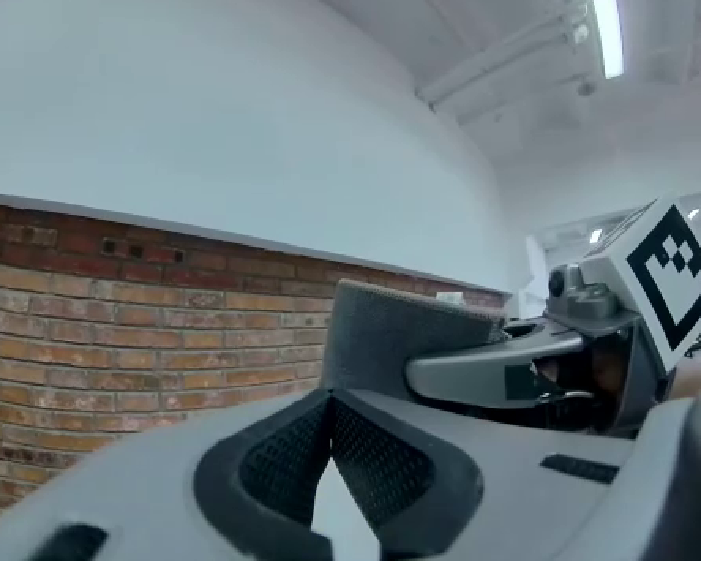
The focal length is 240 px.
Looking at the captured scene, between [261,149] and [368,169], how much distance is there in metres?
0.487

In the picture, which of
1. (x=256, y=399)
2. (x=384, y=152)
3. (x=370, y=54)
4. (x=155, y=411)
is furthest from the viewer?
(x=370, y=54)

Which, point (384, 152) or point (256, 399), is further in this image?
point (384, 152)

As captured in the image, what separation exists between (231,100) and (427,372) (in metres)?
0.856

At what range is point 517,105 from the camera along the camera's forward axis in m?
1.781

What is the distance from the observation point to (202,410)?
1.857ft

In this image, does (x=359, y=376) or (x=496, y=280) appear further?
(x=496, y=280)

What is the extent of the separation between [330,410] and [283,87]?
3.331ft

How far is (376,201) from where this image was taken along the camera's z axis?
971 mm

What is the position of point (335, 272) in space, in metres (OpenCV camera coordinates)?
(-0.060, -0.032, 0.958)

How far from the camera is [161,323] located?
52.8cm

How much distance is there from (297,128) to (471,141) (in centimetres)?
230.9

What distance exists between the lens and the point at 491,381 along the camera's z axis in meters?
0.114

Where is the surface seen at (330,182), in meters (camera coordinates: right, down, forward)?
(-0.067, -0.350, 0.809)

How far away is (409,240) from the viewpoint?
110.1 cm

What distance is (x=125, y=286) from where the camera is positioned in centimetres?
47.0

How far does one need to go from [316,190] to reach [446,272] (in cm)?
89.5

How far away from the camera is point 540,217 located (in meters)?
2.417

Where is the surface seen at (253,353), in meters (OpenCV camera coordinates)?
(-0.302, 0.232, 0.696)

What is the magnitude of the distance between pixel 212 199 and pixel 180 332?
37.5 centimetres

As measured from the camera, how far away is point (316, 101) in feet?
2.677

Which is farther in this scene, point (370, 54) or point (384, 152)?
point (370, 54)

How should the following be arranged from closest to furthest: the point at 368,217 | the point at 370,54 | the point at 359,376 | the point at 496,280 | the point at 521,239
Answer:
the point at 359,376 → the point at 368,217 → the point at 370,54 → the point at 496,280 → the point at 521,239
